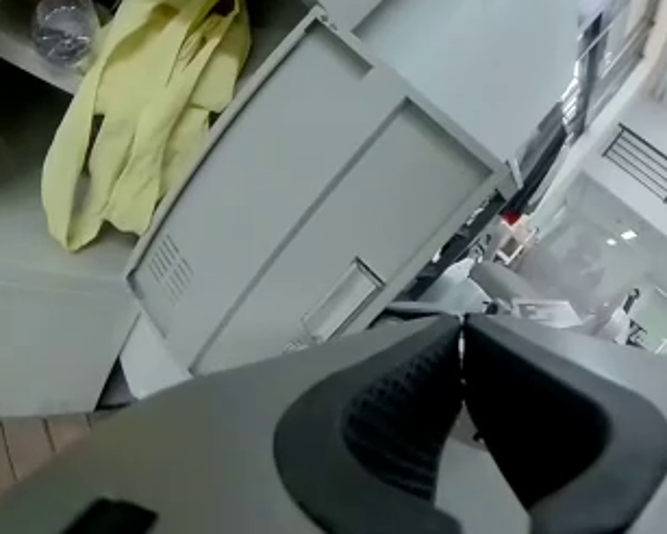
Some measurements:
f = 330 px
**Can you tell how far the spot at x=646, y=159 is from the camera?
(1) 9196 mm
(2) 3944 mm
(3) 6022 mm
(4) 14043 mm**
2

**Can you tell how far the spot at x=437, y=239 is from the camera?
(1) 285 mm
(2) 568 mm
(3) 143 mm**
1

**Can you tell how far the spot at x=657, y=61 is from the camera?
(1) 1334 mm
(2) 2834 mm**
2

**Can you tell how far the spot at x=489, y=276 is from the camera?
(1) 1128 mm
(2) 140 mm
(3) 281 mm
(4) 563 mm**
1

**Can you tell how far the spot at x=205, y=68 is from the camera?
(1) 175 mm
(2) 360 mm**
2

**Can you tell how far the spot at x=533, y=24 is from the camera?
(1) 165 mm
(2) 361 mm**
2

